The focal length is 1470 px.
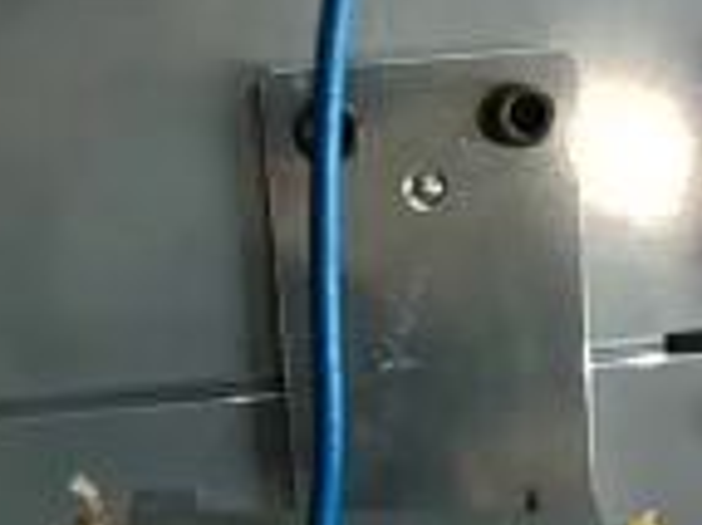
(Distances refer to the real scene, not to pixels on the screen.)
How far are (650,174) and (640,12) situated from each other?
1.01 inches

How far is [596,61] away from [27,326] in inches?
3.93

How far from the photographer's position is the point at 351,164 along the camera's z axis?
232mm

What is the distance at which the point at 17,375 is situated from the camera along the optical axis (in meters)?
0.234

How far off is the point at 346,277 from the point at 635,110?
0.054 meters

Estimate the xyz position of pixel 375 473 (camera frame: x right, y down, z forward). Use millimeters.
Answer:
(4, 34, 238)

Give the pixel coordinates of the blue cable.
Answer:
[336,188]

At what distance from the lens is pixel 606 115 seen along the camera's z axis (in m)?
0.241

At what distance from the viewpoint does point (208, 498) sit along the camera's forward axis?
0.785 ft

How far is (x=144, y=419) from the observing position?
9.31 inches

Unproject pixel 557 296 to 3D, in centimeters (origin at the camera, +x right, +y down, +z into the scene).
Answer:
(3.3, 0.6, 23.8)

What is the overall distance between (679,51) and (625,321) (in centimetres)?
4.4

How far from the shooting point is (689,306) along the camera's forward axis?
24.6cm

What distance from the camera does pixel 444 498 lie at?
241 millimetres

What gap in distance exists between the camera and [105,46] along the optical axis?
9.04 inches

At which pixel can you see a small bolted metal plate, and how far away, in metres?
(473, 311), 0.237 metres
